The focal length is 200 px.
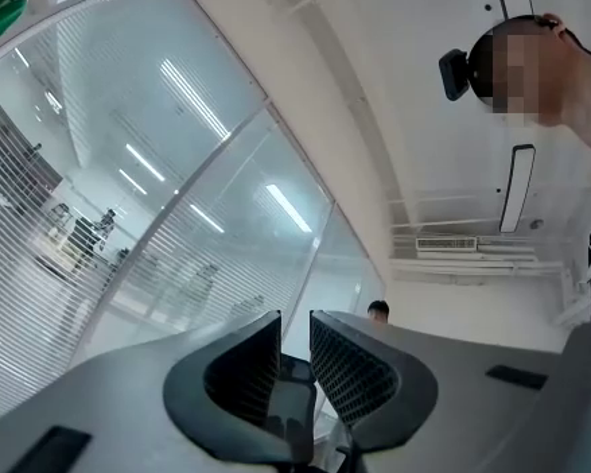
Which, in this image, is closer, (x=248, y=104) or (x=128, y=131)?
(x=128, y=131)

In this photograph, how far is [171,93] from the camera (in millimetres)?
653

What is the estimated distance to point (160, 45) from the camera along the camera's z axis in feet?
1.816

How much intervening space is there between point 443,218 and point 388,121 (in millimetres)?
1614

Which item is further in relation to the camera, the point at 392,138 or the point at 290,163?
the point at 392,138

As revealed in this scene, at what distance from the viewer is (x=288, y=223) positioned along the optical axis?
50.44 inches

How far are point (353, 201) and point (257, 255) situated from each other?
122.8 centimetres

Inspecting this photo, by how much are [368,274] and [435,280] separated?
4.853 ft

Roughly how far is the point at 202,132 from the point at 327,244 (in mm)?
1188

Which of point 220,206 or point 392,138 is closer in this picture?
point 220,206

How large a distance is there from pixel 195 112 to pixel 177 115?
0.092m

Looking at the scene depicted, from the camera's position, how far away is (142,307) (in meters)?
0.661

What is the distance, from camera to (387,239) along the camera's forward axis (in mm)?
2866

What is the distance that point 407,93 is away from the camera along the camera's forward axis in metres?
1.438

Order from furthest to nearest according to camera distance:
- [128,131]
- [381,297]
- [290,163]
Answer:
[381,297] → [290,163] → [128,131]

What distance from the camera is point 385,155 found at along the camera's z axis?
210.8 cm

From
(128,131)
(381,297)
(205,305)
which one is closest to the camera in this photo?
(128,131)

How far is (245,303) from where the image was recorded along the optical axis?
1.055 m

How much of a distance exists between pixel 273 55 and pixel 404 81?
3.824ft

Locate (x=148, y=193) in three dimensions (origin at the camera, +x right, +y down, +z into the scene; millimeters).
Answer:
(-556, -153, 659)

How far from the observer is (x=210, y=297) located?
2.946 ft

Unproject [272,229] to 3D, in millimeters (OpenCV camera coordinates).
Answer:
(-134, -38, 1178)

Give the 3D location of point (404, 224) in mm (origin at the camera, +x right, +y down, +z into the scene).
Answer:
(1643, -160, 2848)
